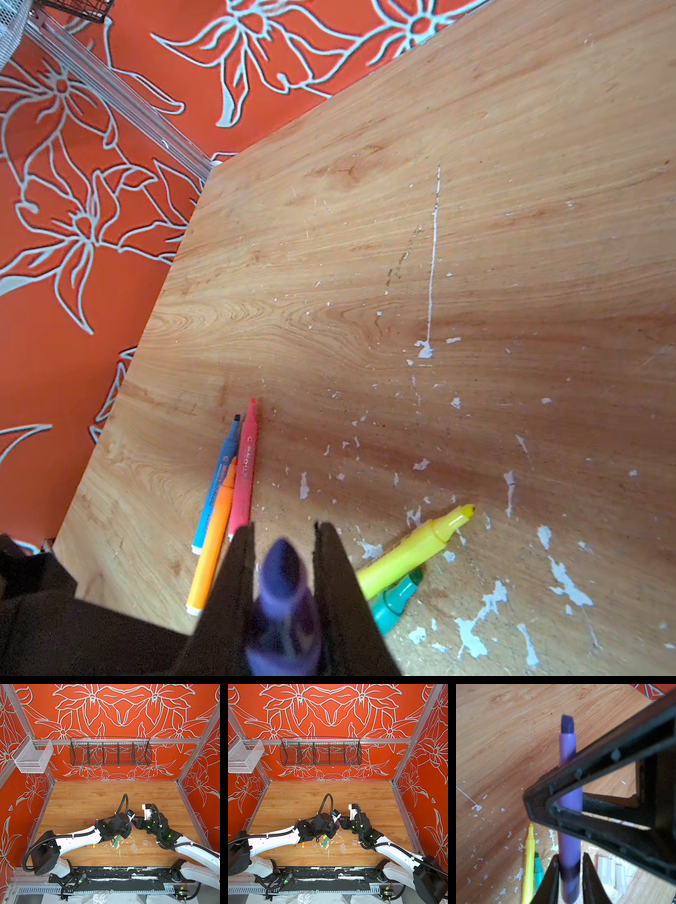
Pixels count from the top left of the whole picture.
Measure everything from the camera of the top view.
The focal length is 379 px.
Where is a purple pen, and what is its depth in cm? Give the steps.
Position in the image: (284, 592)
Endpoints: (254, 606), (315, 606)
Apparent span = 315 - 254 = 61 px
True span ≈ 1.1 cm
Depth = focal length · true span / apparent span = 379 · 1.1 / 61 = 6.8 cm
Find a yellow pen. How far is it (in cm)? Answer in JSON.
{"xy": [418, 547], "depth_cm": 22.0}
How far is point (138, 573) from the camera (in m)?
0.417
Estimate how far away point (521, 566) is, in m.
0.194
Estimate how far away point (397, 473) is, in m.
0.259
